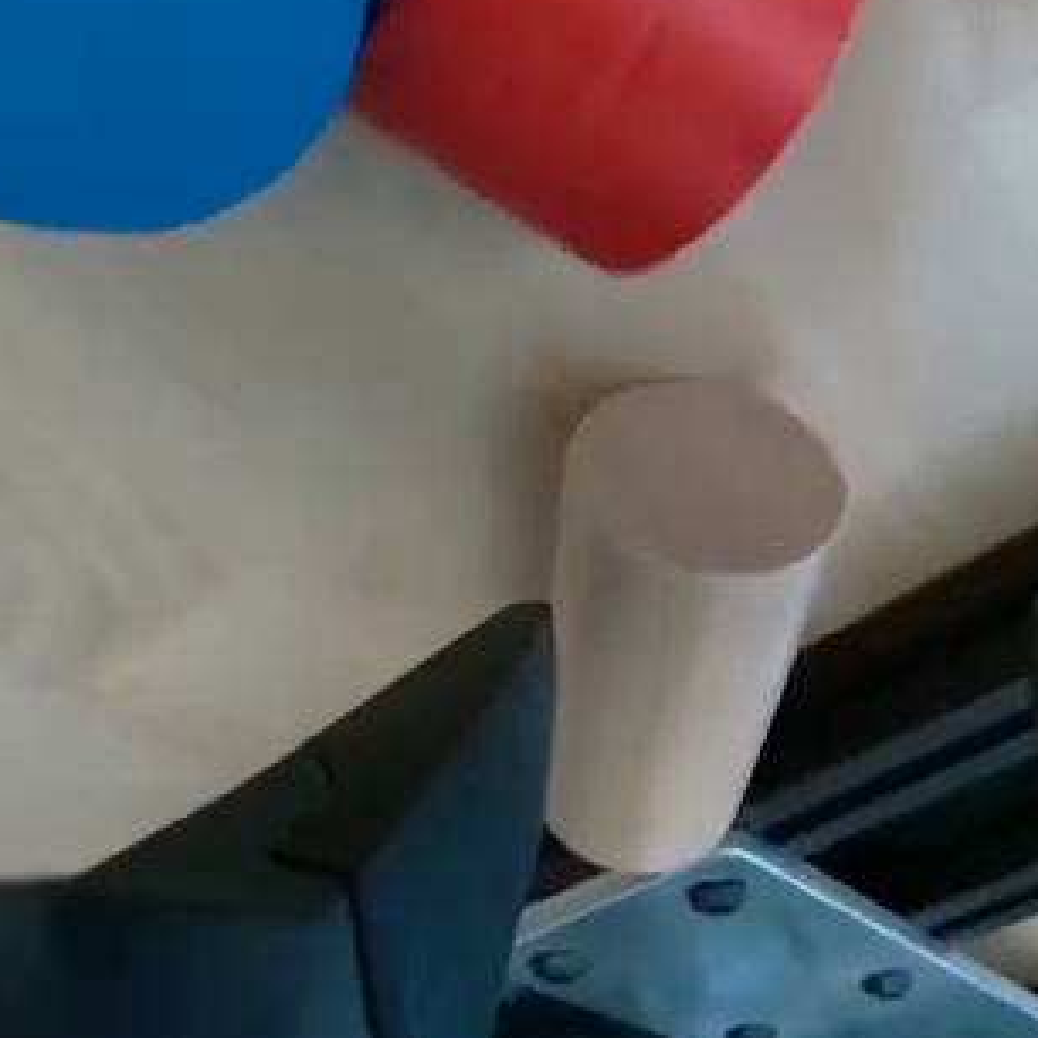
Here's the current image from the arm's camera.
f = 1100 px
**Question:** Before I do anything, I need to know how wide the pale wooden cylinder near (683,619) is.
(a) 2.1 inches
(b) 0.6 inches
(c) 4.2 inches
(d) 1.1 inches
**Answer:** d

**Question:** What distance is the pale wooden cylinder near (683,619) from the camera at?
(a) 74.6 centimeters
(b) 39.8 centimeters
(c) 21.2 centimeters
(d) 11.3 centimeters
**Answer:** d

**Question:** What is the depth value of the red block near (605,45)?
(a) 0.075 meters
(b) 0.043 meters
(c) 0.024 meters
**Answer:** a

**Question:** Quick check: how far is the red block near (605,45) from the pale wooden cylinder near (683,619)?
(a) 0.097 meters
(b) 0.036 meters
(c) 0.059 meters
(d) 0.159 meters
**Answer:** c

